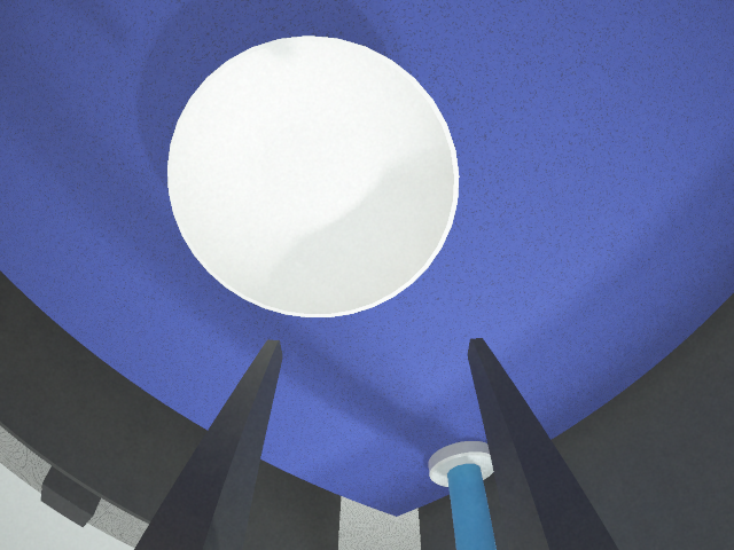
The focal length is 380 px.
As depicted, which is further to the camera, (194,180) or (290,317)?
(290,317)

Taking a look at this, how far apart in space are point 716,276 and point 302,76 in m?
0.47

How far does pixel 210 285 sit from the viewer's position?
313 mm

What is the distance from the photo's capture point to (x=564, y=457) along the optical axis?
458 millimetres

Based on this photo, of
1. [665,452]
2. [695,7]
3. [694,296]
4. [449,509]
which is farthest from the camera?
[449,509]

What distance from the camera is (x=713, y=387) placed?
326 millimetres

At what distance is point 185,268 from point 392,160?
0.655ft

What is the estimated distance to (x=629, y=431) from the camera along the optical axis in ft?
1.31

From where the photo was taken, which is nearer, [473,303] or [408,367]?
[473,303]

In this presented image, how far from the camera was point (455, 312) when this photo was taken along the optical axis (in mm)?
324

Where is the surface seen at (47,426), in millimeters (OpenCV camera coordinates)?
(-458, 218, 371)

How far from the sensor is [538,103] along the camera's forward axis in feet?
0.77

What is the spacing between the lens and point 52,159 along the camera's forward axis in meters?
0.25

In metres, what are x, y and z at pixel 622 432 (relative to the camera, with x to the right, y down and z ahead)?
(0.355, 0.220, 0.408)

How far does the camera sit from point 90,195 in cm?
26.8

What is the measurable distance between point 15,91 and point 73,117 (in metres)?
0.09

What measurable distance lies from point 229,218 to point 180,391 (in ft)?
0.80

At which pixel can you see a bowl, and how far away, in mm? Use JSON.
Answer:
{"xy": [313, 177], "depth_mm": 262}
